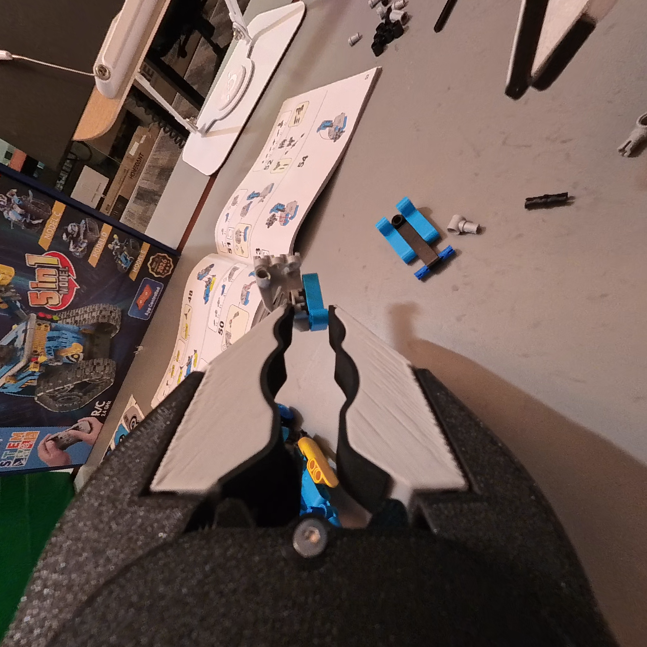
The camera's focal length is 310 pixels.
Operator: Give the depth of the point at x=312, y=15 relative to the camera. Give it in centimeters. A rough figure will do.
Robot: Estimated at 36 cm.
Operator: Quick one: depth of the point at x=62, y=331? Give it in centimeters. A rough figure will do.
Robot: It's 33 cm away.
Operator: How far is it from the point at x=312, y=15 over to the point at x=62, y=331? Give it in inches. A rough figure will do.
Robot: 18 in
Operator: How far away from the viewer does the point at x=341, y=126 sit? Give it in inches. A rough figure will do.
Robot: Close to 10 in.
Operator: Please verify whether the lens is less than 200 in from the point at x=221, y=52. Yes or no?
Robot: yes
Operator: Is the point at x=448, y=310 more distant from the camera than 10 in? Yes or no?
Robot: no
